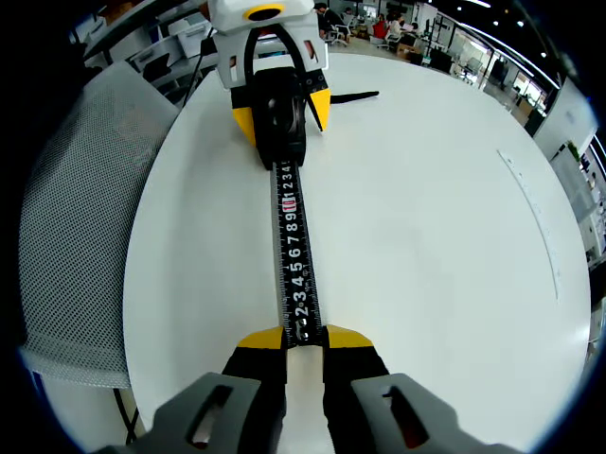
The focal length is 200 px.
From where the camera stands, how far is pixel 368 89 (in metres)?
0.27

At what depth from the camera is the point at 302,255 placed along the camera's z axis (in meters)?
0.14

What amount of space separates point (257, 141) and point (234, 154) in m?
0.05

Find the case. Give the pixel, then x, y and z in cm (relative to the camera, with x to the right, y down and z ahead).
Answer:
(280, 110), at (-2.0, -9.9, 13.7)

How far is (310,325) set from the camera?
11.4 centimetres

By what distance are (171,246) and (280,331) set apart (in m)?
0.13

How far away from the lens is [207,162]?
197mm

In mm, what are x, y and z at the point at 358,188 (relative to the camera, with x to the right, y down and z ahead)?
(48, -41, 174)

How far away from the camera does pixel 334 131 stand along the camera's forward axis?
0.694 ft

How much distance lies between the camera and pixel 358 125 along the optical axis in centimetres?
21.8

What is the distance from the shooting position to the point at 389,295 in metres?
0.13

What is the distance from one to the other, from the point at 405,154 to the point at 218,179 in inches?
8.14

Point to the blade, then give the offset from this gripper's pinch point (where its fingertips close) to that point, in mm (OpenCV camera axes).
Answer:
[292, 246], offset (-14, -53, 14)

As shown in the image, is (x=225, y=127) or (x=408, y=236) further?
(x=225, y=127)

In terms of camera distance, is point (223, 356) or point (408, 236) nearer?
point (223, 356)

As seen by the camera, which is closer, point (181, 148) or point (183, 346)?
point (183, 346)

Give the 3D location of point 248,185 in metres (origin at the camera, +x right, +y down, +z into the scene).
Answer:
(-0.054, -0.045, 0.179)

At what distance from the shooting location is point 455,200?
16.9 cm

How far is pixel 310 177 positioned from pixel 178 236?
0.14 metres
